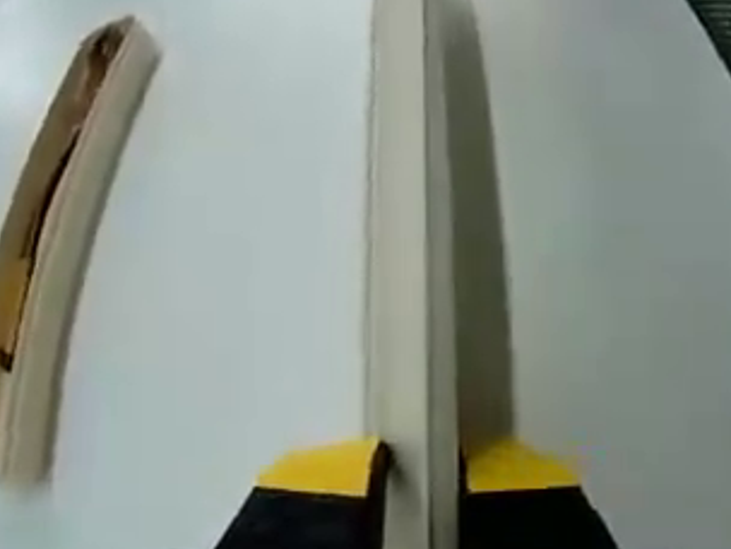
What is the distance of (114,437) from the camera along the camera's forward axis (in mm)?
169

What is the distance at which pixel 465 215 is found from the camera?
5.79 inches

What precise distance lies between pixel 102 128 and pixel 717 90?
25.7 centimetres

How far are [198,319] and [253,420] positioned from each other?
0.04 meters

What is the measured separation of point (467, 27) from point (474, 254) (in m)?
0.09

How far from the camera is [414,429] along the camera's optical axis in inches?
4.12

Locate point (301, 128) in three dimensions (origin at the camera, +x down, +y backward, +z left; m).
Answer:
(-0.053, -0.183, 0.025)

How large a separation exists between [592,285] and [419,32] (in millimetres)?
83

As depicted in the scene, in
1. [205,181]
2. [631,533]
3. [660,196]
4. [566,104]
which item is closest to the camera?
[631,533]

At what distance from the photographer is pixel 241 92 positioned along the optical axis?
204mm

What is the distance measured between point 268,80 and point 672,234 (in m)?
0.17

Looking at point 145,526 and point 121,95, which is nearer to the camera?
point 145,526

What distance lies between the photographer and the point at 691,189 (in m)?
0.12

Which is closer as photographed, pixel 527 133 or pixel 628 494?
pixel 628 494

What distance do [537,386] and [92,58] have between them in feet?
0.88

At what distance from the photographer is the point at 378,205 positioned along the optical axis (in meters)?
0.13

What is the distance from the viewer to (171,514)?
150 mm

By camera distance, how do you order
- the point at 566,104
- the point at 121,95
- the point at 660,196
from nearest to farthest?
the point at 660,196
the point at 566,104
the point at 121,95

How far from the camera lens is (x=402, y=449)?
108 mm

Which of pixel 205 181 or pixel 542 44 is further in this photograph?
pixel 205 181

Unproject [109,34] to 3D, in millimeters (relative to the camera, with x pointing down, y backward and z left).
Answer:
(-123, -232, 146)

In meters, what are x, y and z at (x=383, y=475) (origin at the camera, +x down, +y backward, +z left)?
(0.042, -0.101, -0.003)

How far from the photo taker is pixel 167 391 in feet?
0.55
